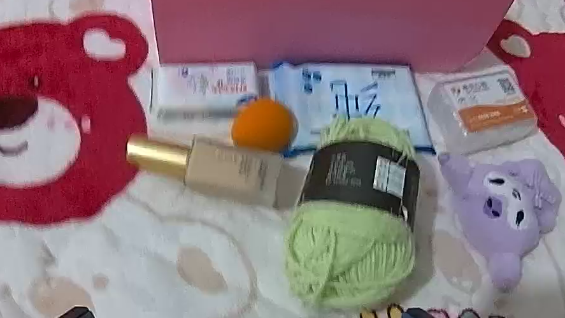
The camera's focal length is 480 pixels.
<question>Next, the distance between the blue tissue pack located at x=357, y=99 and the small white packet located at x=207, y=89. Measure in centimetres. Round it.</question>
<answer>12 centimeters</answer>
<question>The gold-capped foundation bottle less wide than 8 centimeters? Write 1 for yes and 0 for no.</question>
<answer>1</answer>
<question>camera to the blue tissue pack distance pls
Measure in centimetres. Round it.</question>
<answer>36 centimeters</answer>
<question>The small white packet length (centimetres)? Round it.</question>
<answer>8 centimeters</answer>
<question>Does the orange sponge measure less than 2 centimeters from side to side? Write 1 for yes and 0 for no.</question>
<answer>0</answer>
<question>checking depth order, the small white packet or the purple plush nearer the camera?</question>
<answer>the purple plush</answer>
